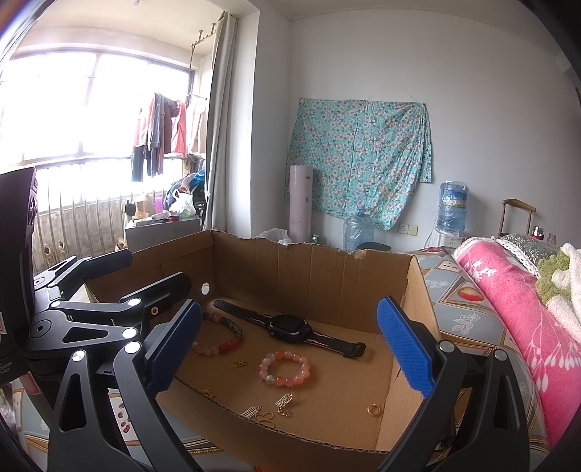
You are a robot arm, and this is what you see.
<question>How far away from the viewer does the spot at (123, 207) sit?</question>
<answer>Approximately 2.11 m</answer>
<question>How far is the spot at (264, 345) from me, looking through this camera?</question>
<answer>Approximately 0.29 m</answer>
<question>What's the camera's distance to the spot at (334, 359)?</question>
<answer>Approximately 0.26 m</answer>
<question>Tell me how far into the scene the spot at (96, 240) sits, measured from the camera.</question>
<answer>Approximately 1.84 m</answer>
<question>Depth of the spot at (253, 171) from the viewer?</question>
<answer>Approximately 2.08 m</answer>
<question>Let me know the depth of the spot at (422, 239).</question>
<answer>Approximately 2.08 m</answer>
